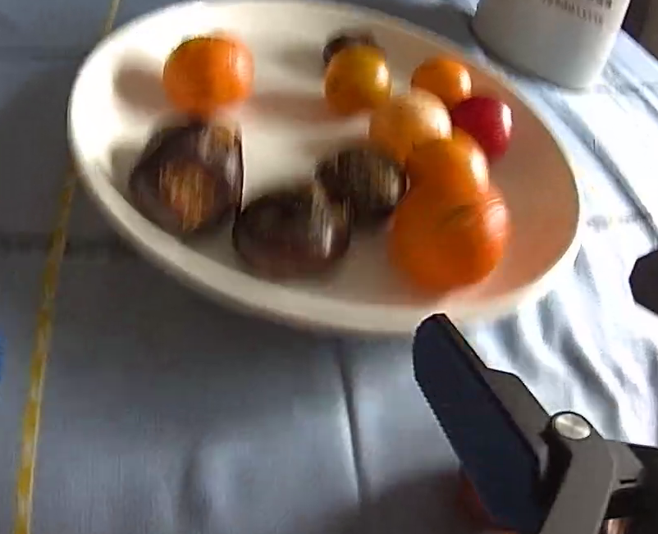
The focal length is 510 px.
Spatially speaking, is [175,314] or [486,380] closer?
[486,380]

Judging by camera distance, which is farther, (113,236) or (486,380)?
(113,236)

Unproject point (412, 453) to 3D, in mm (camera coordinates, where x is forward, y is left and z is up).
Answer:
(169, -32, -66)

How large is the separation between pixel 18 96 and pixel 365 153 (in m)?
0.198

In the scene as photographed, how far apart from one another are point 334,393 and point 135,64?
19.4 cm

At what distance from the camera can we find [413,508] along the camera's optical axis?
157 mm

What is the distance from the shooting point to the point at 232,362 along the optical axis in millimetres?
175

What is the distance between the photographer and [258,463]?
15.5 centimetres

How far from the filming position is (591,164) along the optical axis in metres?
0.325

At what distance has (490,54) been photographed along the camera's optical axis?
0.404m

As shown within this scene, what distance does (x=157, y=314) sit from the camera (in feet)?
0.587

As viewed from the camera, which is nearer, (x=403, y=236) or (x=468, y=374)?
(x=468, y=374)

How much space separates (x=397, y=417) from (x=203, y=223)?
0.100m

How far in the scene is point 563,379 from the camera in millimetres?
203

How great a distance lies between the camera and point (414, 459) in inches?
6.60

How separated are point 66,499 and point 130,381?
0.155 feet

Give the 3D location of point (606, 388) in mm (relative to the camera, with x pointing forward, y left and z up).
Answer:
(204, -131, -60)

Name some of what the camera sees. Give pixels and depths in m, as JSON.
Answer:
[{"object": "white plate", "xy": [133, 99], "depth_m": 0.231}]
